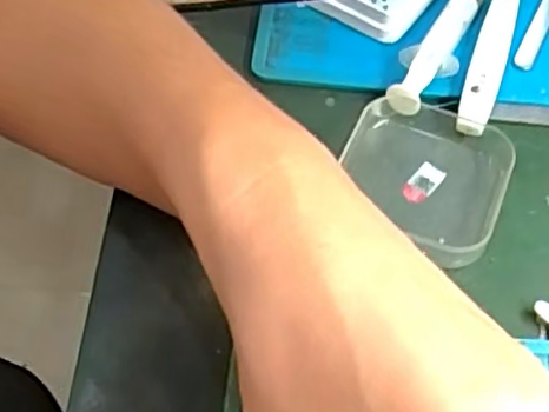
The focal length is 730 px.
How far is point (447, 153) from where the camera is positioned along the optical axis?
28.8 cm

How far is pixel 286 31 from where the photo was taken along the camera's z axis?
0.325 m

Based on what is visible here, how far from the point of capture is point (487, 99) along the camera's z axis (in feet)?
0.964

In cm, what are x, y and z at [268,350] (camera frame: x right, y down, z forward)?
(-0.1, 3.3, 16.8)

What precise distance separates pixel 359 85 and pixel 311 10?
4.5 centimetres

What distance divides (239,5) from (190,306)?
0.452 ft

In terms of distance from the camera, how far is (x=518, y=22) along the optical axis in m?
0.317

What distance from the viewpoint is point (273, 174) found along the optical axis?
18.8 centimetres

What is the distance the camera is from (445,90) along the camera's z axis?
0.300 metres

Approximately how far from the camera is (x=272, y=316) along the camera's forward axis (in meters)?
0.167

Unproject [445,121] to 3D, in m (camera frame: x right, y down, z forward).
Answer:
(0.069, -0.034, 0.287)

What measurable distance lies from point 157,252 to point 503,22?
181 mm

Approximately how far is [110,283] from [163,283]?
0.058 feet

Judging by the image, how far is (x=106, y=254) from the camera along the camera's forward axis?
264mm

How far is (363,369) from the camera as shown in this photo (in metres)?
0.155

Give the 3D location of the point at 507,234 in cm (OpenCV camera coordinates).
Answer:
(8.8, 1.1, 26.7)

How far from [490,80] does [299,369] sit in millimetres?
183

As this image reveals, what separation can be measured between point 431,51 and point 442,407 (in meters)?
0.192
